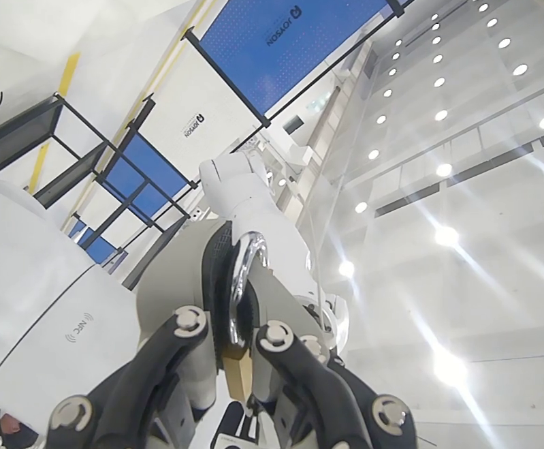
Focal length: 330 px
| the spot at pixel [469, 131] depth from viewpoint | 29 ft. |
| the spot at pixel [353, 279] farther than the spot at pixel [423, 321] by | 4 ft. |
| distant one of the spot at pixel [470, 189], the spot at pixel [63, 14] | The spot at pixel [470, 189]. |
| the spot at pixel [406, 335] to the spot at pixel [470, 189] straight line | 12 ft. |
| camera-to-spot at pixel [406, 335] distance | 25 ft. |
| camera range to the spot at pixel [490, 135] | 28 ft. |
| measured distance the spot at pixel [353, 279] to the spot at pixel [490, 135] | 16 ft. |
